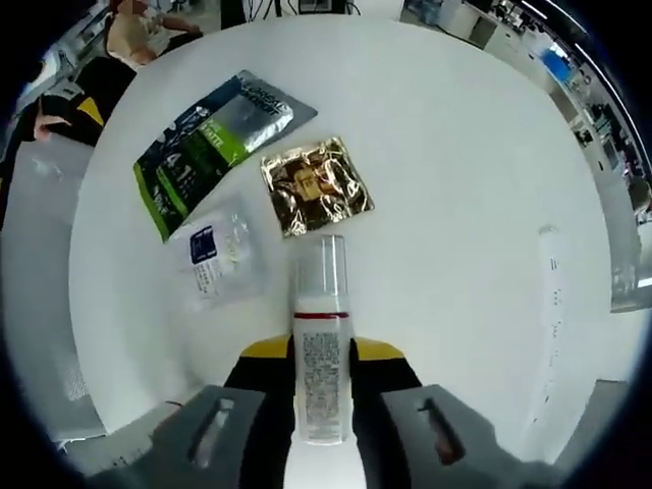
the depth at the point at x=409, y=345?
12.3 centimetres
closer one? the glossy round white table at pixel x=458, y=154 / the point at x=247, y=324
the point at x=247, y=324
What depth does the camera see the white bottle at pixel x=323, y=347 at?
9.6 centimetres
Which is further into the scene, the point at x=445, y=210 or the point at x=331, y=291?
the point at x=445, y=210
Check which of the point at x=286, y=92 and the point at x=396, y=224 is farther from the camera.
the point at x=286, y=92
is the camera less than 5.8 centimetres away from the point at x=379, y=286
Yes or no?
no
